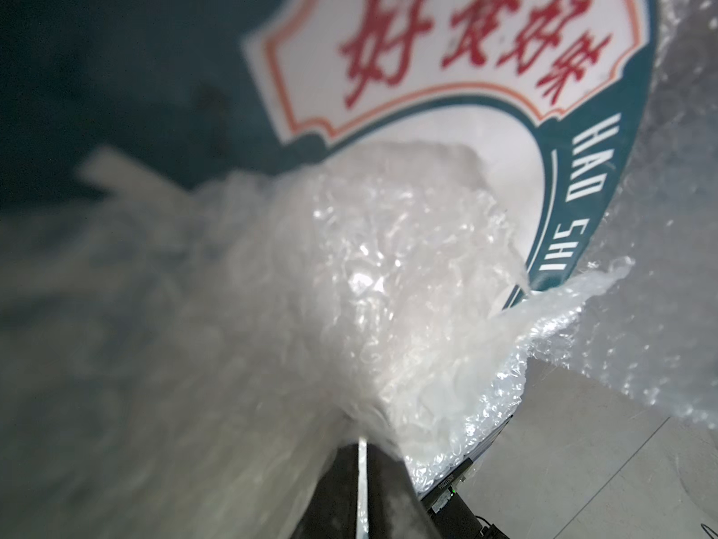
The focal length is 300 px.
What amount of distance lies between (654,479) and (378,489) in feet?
2.52

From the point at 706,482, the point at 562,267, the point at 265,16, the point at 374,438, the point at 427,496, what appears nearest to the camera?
the point at 265,16

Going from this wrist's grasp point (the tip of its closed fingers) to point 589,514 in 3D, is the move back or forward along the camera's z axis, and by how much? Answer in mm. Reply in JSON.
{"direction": "forward", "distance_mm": 488}

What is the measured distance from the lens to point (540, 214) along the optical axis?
94 millimetres

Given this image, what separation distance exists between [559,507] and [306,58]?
838 mm

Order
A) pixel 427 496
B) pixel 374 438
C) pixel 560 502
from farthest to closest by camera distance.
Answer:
pixel 560 502 → pixel 427 496 → pixel 374 438

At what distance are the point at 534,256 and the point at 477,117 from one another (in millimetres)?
66

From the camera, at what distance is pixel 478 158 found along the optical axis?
68mm

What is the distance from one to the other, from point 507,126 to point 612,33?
0.086ft

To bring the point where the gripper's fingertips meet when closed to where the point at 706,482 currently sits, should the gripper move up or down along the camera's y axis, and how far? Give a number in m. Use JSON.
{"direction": "down", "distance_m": 0.284}

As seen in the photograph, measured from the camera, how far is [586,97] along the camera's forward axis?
0.07 meters

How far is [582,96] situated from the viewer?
7.0 cm

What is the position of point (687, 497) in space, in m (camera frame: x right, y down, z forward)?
(0.558, 0.363, 0.517)

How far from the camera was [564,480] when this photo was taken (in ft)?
1.99

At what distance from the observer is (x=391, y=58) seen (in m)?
0.05

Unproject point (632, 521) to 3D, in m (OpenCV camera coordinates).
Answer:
(0.493, 0.425, 0.551)

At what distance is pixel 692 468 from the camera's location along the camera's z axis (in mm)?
517

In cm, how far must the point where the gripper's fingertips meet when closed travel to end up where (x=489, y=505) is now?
78.5

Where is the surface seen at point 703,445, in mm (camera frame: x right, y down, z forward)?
(582, 278, 512)

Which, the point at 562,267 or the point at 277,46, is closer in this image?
the point at 277,46

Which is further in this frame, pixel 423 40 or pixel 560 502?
pixel 560 502

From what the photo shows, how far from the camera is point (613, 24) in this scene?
0.06m

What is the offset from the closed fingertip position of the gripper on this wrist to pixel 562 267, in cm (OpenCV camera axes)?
(7.9, -4.9, 2.0)

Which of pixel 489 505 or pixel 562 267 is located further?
pixel 489 505

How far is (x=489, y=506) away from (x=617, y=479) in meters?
0.25

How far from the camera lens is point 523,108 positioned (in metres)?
0.07

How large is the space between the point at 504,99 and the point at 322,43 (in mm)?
41
